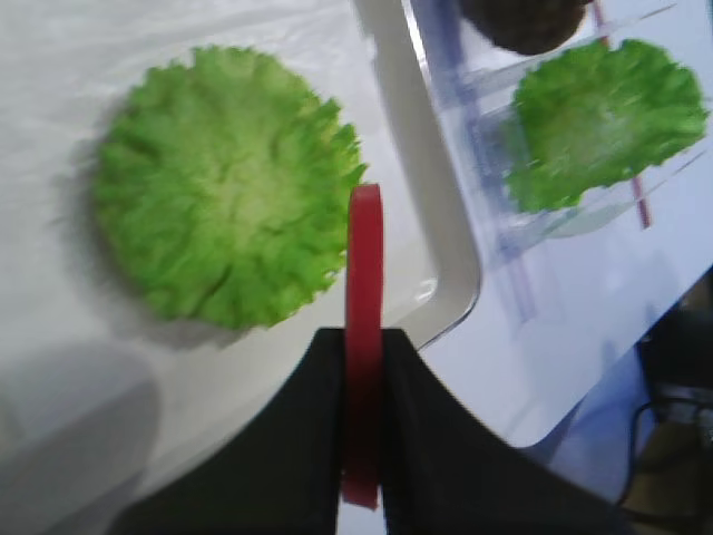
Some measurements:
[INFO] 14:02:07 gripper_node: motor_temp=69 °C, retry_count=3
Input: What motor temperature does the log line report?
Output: The log line reports a motor temperature of 69 °C.
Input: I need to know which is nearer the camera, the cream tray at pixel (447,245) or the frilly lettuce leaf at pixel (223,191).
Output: The frilly lettuce leaf.
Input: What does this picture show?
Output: A blurry close-up shows a dark gripper with a red strip over a pale tray holding a green lettuce-like piece, with another green piece and a brown object off to the upper right.
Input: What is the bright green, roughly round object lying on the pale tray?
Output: It is a piece of frilly lettuce, possibly a toy one.
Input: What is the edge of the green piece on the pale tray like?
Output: Its edge is frilly and ruffled.
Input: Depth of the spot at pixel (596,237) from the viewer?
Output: 42 cm.
